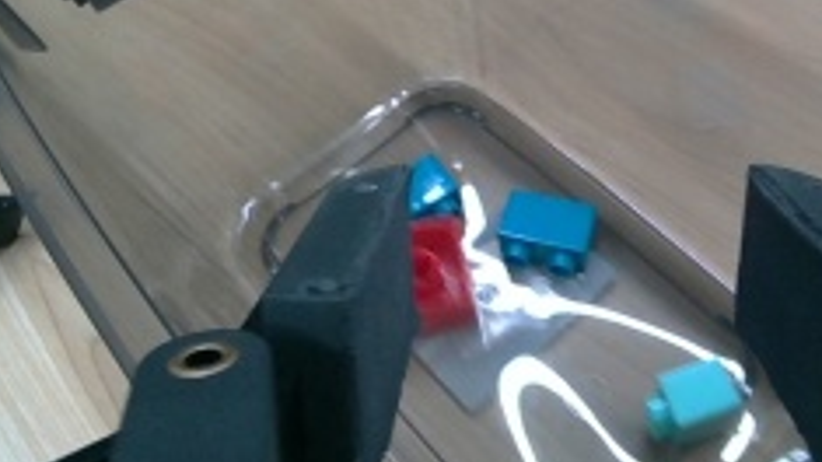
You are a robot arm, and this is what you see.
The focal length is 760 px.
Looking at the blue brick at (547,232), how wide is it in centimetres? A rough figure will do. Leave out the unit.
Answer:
2
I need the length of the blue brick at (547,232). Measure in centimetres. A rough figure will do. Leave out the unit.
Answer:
3
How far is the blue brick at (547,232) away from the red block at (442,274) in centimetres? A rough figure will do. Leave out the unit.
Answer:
4
